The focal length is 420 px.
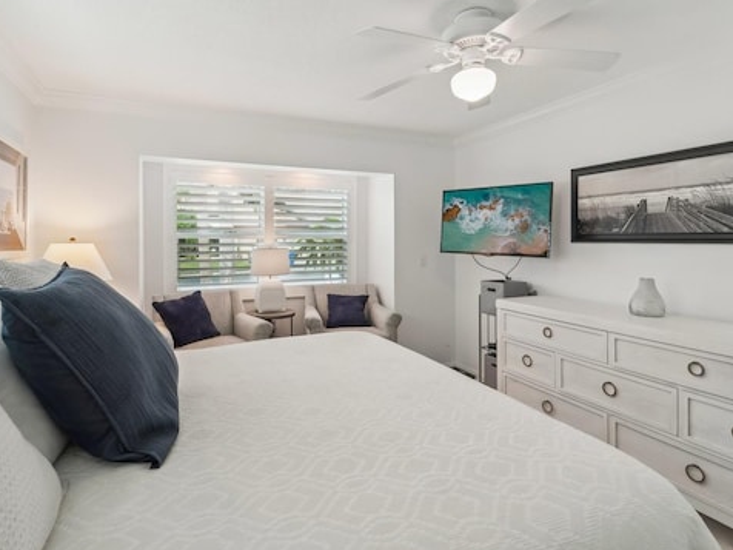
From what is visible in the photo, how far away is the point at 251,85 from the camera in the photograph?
2.83 metres

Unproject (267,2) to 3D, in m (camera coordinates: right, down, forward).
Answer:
(-0.45, -1.23, 1.83)

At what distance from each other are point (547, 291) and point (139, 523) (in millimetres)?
3413

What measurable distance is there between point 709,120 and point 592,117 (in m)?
0.76

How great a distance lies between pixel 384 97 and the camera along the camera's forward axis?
10.2ft

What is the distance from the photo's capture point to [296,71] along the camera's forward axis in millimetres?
2607

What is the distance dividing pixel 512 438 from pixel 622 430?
1691 mm

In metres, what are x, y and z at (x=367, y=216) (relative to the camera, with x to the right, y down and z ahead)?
(0.00, -0.69, 4.88)

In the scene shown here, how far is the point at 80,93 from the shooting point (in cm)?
296

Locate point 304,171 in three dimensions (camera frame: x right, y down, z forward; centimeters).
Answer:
(-66, -108, 433)

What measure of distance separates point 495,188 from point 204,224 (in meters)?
2.77

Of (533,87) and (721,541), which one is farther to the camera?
(533,87)

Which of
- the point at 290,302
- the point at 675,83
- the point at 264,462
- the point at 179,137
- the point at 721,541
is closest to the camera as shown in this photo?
the point at 264,462

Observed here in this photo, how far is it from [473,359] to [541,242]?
62.7 inches

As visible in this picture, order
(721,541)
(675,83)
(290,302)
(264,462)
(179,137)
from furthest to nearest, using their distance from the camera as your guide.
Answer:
1. (290,302)
2. (179,137)
3. (675,83)
4. (721,541)
5. (264,462)

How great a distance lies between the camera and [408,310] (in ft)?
14.7

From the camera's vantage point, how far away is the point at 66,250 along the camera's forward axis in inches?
109

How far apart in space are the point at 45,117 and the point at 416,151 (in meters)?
3.18

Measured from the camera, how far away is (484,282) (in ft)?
12.2

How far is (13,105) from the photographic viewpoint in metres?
2.51

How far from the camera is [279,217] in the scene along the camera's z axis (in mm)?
4465

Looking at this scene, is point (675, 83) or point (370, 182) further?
point (370, 182)

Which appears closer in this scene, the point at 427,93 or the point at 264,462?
the point at 264,462
